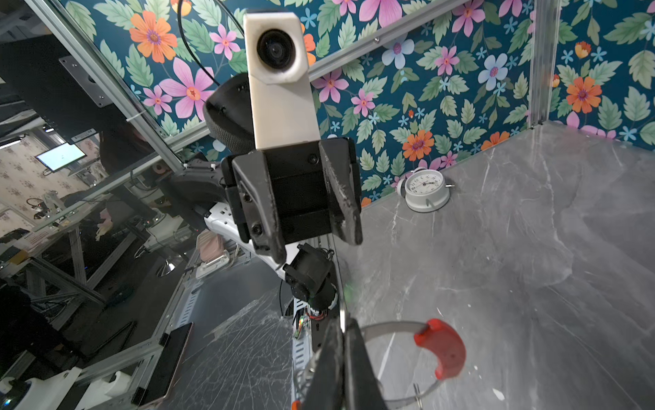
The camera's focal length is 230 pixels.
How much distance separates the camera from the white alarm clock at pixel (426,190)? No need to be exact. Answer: around 590 mm
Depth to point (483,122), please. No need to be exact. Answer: around 700 mm
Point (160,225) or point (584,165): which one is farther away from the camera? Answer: point (160,225)
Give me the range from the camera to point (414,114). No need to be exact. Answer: around 667 mm
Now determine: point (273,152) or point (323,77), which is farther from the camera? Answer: point (323,77)
